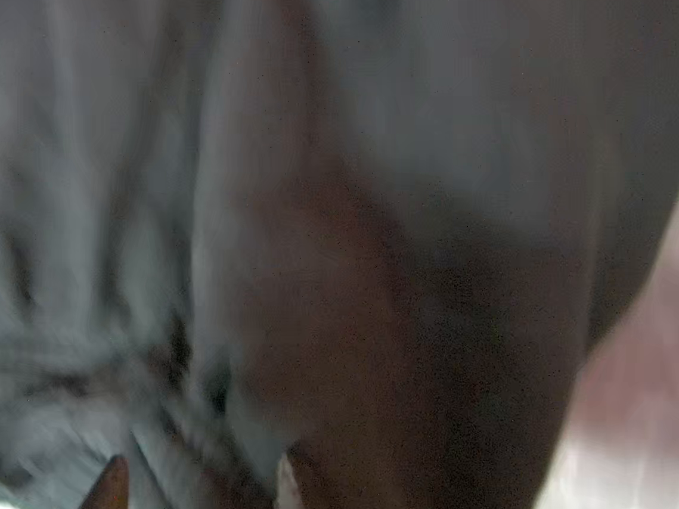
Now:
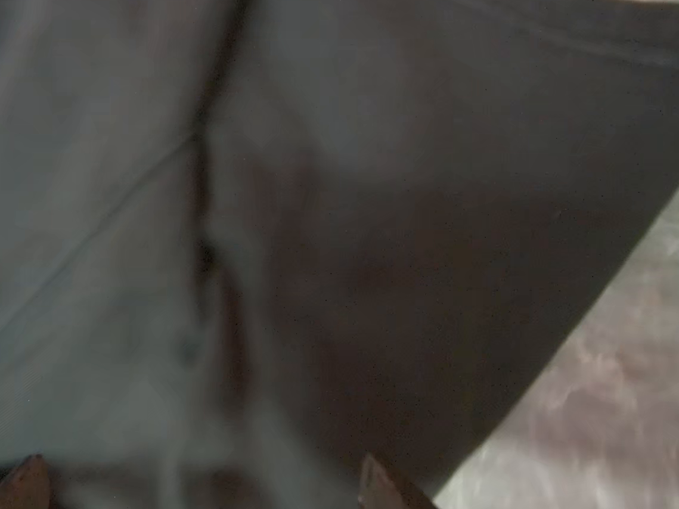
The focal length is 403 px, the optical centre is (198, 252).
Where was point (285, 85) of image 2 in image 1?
out of view
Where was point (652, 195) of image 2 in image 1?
out of view
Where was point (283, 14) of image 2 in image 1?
out of view
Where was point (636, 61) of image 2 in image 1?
out of view
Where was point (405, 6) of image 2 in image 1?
out of view
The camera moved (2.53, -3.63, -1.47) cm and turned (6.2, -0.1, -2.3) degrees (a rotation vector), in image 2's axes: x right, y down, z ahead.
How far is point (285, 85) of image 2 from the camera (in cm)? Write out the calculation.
Match in image 1: out of view, so can't triangulate
Depth by eye: about 18.1 cm
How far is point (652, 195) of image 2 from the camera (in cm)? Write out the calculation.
Match in image 1: out of view, so can't triangulate
Depth by eye: about 14.5 cm
